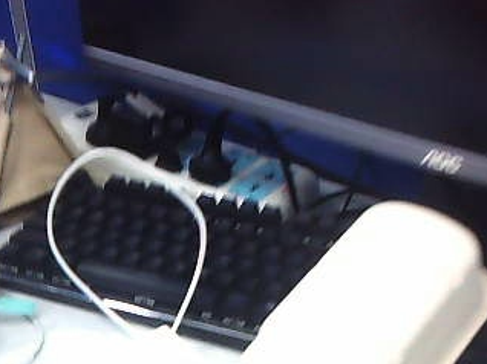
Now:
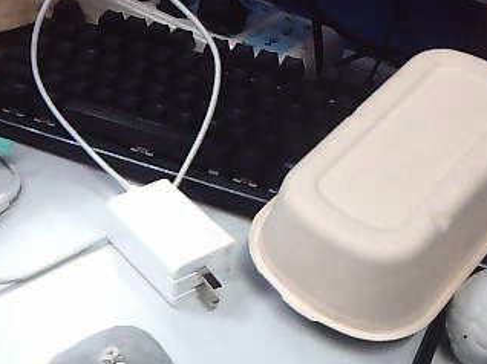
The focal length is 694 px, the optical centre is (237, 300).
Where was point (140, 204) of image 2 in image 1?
[144, 351]
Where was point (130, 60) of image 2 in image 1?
[132, 219]
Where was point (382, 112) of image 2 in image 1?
[340, 263]
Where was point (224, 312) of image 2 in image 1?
out of view
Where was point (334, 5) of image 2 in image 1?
[308, 149]
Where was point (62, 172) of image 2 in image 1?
[78, 322]
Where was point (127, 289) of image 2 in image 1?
out of view
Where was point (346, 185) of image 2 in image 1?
[313, 331]
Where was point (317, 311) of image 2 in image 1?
out of view
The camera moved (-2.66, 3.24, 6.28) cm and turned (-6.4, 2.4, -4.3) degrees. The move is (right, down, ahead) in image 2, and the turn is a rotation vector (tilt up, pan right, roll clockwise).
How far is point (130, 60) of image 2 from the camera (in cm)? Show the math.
Match in image 1: (132, 219)
Lens distortion: small
Without the rotation = (132, 219) rotated by (6.4, -2.4, 4.3) degrees = (109, 129)
Disparity in y = 129 - 60 = 69 px
Pixels from centre = 129 - 300 = -171 px
Depth = (focal length × move down - pixels from centre × move ahead) / disparity = (694 × 3.24 - (-171) × 6.28) / 69 = (2248.56 - (-1073.88)) / 69 = 3322.44 / 69 = 48.2 cm
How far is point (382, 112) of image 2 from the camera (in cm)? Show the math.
Match in image 1: (340, 263)
Lens distortion: small
Without the rotation = (340, 263) rotated by (6.4, -2.4, 4.3) degrees = (317, 192)
Disparity in y = 192 - 112 = 80 px
Pixels from centre = 192 - 300 = -108 px
Depth = (focal length × move down - pixels from centre × move ahead) / disparity = (694 × 3.24 - (-108) × 6.28) / 80 = (2248.56 - (-678.24)) / 80 = 2926.8 / 80 = 36.6 cm
